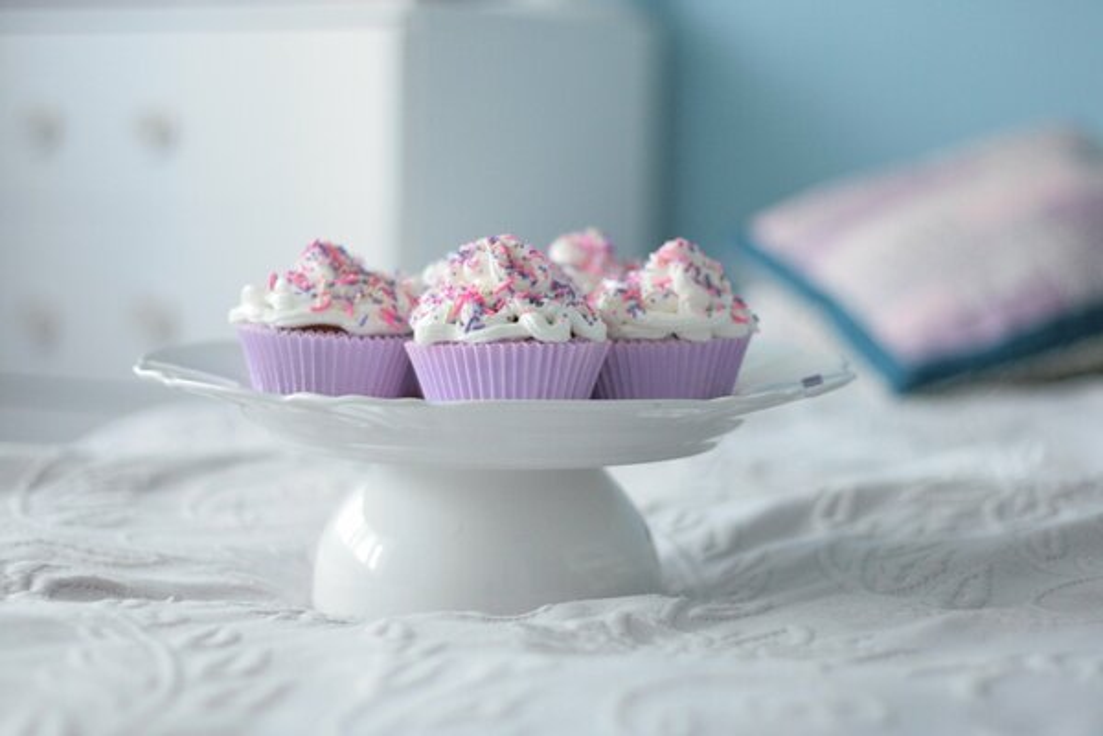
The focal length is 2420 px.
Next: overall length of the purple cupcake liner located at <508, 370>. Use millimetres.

66

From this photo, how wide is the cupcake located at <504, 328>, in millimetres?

71

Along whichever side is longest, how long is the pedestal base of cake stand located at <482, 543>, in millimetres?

121

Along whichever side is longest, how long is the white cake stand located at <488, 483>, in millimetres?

258

